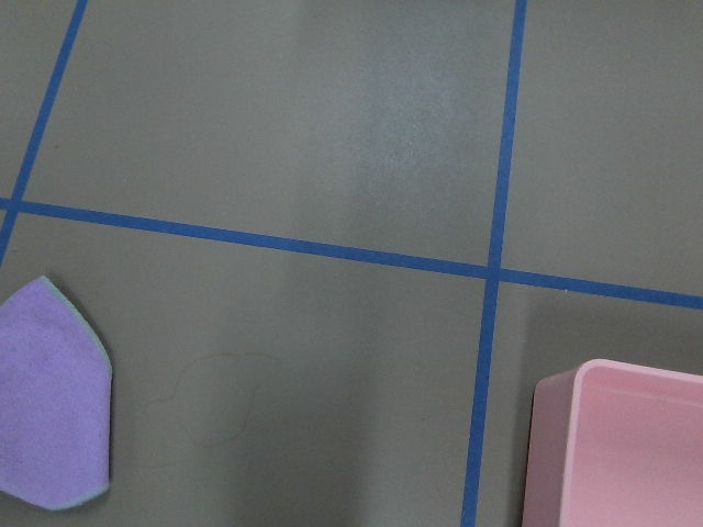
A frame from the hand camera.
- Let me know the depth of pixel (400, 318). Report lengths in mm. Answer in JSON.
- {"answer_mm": 393}
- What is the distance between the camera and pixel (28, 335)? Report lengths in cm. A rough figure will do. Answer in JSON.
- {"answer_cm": 39}
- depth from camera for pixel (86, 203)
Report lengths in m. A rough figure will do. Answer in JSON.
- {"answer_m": 0.43}
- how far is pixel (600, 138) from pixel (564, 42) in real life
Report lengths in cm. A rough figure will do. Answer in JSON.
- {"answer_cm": 9}
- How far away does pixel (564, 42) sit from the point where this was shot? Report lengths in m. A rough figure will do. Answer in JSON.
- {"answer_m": 0.44}
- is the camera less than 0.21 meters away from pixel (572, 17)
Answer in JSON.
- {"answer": false}
